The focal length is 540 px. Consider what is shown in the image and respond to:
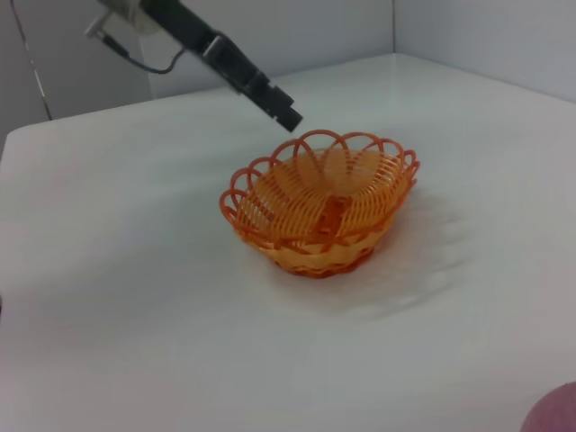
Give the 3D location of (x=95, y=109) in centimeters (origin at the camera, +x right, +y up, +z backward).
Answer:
(-32.6, 17.8, -90.3)

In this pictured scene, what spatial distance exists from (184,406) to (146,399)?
0.021m

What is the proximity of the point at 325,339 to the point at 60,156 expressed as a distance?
439 mm

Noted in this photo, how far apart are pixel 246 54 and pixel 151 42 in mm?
134

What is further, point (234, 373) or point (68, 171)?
point (68, 171)

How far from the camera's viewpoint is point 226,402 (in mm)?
258

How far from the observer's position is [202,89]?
0.806m

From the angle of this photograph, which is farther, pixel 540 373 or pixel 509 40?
pixel 509 40

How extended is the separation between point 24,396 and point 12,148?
1.490 feet

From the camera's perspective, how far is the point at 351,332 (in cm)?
29.2

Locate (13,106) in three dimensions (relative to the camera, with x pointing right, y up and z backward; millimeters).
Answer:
(-450, 178, -885)

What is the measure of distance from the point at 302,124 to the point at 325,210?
257 mm

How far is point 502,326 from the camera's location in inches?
11.18

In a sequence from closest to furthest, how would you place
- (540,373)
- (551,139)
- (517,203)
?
(540,373), (517,203), (551,139)

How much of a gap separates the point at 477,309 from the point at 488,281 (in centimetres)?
2.8

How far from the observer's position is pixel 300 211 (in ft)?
1.218

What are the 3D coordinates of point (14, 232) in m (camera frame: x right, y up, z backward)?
(-0.226, -0.012, -0.446)

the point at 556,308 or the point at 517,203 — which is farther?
the point at 517,203

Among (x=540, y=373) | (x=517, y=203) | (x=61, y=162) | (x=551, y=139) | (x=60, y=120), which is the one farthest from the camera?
(x=60, y=120)

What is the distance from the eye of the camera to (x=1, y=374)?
0.293 metres

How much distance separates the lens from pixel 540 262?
330 mm

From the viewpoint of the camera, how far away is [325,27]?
0.823 meters

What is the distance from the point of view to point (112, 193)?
0.496m
